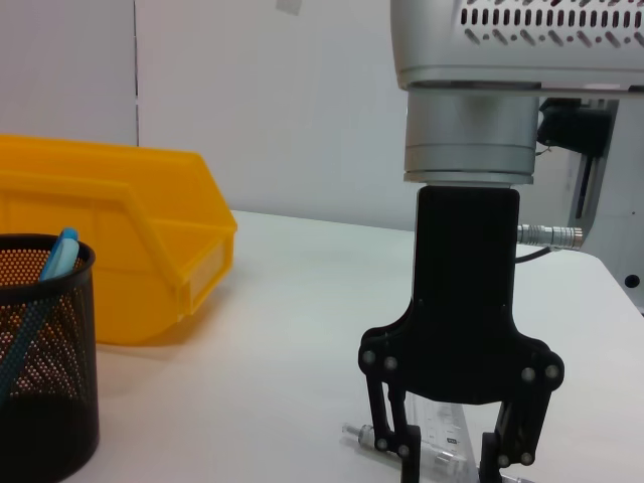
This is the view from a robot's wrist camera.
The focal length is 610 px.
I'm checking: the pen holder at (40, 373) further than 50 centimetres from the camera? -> No
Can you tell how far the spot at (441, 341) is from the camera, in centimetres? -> Roughly 24.0 centimetres
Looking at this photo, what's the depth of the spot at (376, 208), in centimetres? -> Roughly 82.4 centimetres
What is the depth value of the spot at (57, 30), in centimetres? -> Roughly 65.0 centimetres
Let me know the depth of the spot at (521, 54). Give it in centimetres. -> Roughly 19.7 centimetres
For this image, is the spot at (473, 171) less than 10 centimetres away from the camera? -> No
